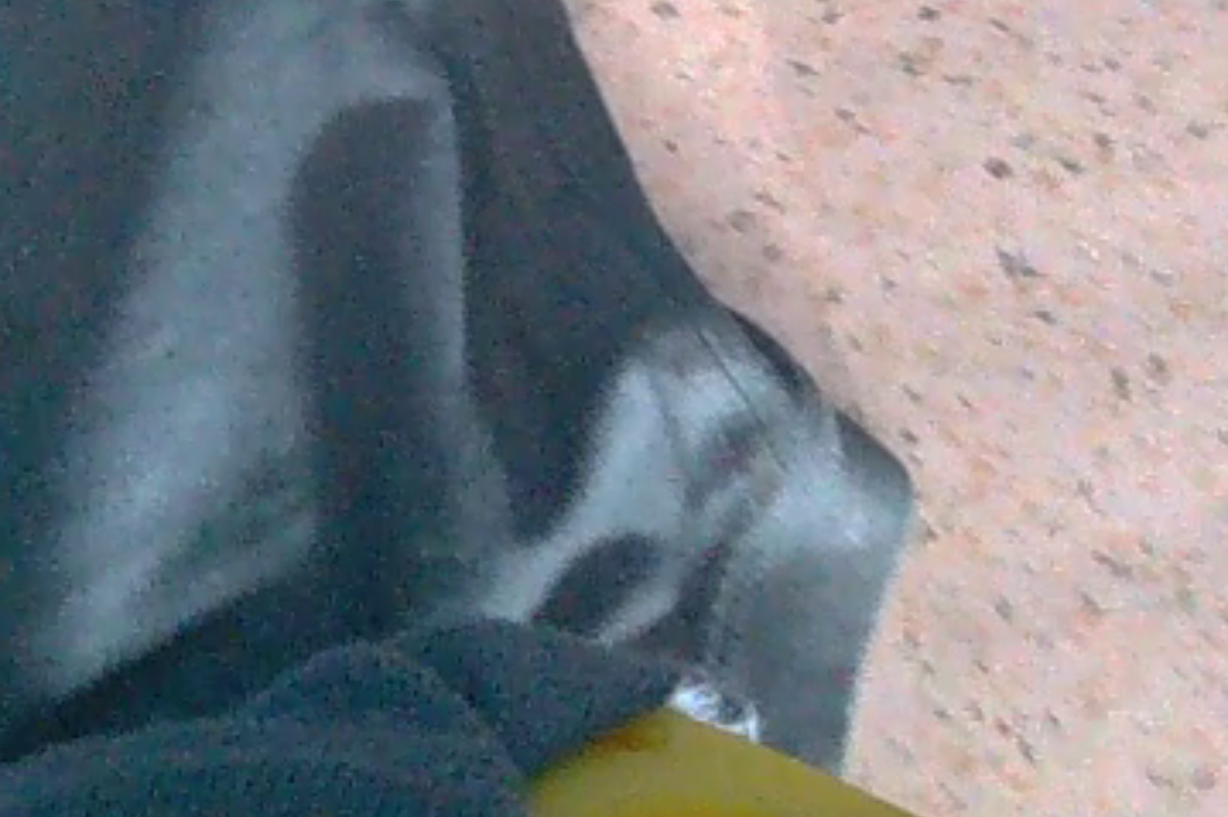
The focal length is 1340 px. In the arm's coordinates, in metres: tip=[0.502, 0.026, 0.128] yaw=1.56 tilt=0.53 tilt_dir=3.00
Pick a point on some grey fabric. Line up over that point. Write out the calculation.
Grey fabric: pixel (388, 757)
Going straight down, the gripper lands at: (444, 535)
Error right in the picture ≈ -0.008 m
Error up in the picture ≈ 0.005 m, ignoring height (the point only appears below the landing spot because of the viewpoint)
Picture right, in the arm's axes = (cos(yaw), sin(yaw)) = (cos(1.56), sin(1.56)) = (0.011, 1.000)
Picture up, in the arm's axes = (-sin(yaw), cos(yaw)) = (-1.000, 0.011)
Move = error right × picture right + error up × picture up = -0.008 × (0.011, 1.000) + 0.005 × (-1.000, 0.011) = (-0.005, -0.008) m
Target = tip + move = (0.502, 0.026) + (-0.005, -0.008) = (0.497, 0.018) m
Distance to move = √((-0.005)² + (-0.008)²) = 0.009 m
Already lined up (within 0.02 m)? 0.009 < 0.02, so yes
